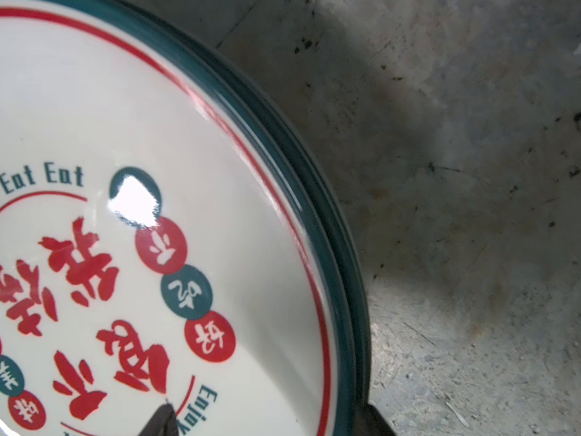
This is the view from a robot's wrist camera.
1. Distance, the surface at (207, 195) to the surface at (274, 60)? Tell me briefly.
Around 49 millimeters, point to point.
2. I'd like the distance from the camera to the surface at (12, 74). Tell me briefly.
98 millimeters or so.
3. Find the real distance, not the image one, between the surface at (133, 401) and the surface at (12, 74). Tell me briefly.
roughly 111 millimeters
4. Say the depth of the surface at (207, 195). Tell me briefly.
Depth: 101 millimeters.
